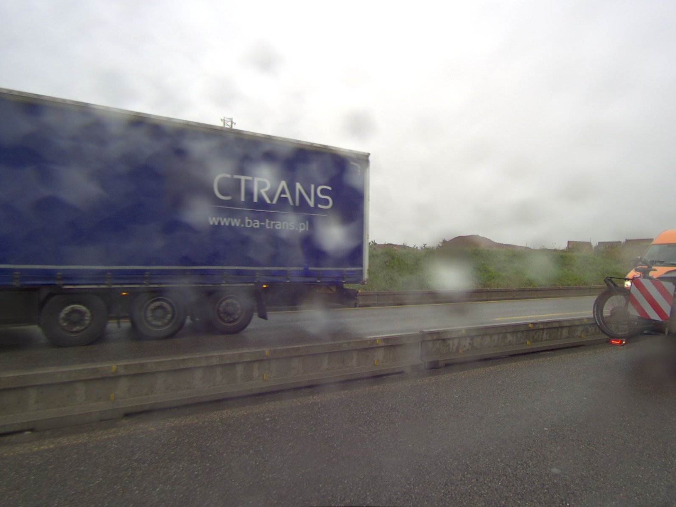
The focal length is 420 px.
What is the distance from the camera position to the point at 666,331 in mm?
4951

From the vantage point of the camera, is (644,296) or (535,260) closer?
(644,296)

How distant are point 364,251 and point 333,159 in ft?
7.13

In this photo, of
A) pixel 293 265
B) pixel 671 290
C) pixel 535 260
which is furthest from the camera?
pixel 535 260

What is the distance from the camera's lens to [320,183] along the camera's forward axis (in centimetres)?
931

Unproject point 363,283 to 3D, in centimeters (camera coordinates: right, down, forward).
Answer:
(63, 69, 1015)

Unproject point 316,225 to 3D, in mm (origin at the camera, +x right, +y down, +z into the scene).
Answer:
(-480, -596, 9312)

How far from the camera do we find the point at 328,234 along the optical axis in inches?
369

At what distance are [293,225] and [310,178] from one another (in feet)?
3.56

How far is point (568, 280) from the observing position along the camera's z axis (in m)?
5.61

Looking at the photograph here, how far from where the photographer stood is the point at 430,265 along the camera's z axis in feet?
83.0

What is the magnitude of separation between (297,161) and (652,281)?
21.9 ft

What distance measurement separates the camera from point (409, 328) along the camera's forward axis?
969cm

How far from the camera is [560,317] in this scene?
221 inches

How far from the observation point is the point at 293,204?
9.07 metres

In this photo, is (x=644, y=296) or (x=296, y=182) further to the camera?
(x=296, y=182)

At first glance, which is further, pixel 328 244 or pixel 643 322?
pixel 328 244

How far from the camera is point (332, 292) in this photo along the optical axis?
31.1ft

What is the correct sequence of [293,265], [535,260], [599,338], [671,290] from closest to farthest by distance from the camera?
[671,290] < [599,338] < [293,265] < [535,260]

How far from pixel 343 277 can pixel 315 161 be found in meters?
2.57

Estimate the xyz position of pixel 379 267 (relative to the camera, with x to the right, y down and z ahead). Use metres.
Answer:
(1.02, 0.33, 10.12)

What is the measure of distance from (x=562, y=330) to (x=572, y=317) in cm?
21

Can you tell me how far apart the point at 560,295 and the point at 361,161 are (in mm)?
5556
